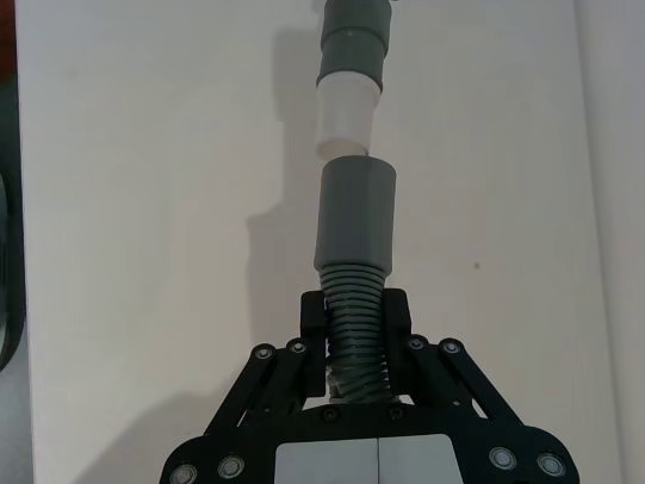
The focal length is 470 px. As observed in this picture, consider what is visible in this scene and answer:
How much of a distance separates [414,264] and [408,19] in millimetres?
189

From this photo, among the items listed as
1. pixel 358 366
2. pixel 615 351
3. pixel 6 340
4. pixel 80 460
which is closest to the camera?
pixel 358 366

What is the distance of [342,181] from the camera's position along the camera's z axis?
0.176 meters

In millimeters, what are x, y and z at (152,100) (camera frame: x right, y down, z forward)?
(-113, -94, 315)

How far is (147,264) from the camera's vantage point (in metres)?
0.298

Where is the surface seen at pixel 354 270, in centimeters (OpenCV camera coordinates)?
(1.2, 1.0, 16.7)

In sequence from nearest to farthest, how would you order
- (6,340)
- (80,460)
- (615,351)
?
(80,460)
(615,351)
(6,340)

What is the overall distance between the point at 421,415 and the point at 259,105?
0.265 meters

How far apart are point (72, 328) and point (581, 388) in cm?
35.9

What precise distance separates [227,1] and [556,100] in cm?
26.8

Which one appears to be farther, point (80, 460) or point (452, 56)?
point (452, 56)

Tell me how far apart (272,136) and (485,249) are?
177 millimetres

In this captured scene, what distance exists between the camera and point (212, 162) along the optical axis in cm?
31.8

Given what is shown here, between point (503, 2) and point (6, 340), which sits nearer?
point (503, 2)

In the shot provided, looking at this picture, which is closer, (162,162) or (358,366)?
(358,366)

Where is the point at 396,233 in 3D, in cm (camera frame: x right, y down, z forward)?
(5.3, -0.6, 33.8)

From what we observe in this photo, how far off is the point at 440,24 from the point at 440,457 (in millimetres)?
350

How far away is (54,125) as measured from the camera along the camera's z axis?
299 millimetres

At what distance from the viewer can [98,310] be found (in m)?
0.286

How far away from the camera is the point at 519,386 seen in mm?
339

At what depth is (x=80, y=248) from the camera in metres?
0.290

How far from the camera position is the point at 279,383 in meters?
0.141

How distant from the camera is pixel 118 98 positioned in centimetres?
31.0
